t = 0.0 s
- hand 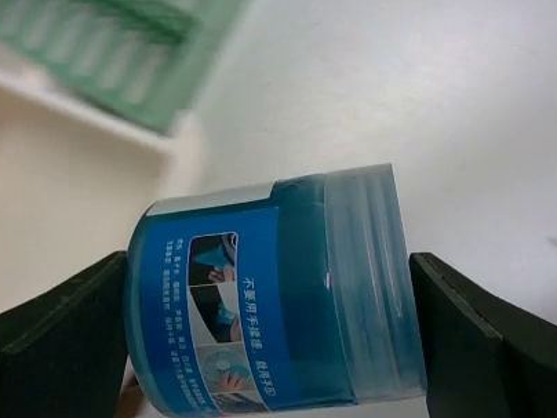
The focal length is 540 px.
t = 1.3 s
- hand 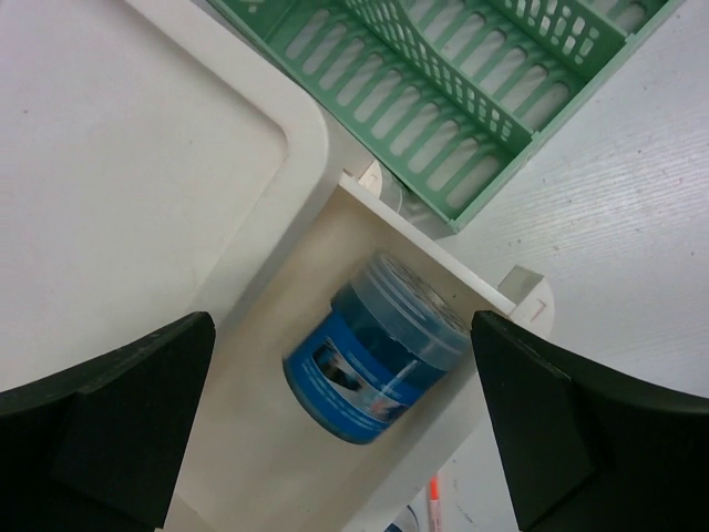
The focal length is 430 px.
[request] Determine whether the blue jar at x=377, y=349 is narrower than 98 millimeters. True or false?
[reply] True
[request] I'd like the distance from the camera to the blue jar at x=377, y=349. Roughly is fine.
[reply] Around 180 millimeters
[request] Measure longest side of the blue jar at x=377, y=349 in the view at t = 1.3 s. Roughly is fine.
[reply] Around 77 millimeters
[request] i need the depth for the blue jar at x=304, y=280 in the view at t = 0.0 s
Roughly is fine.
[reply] Around 118 millimeters
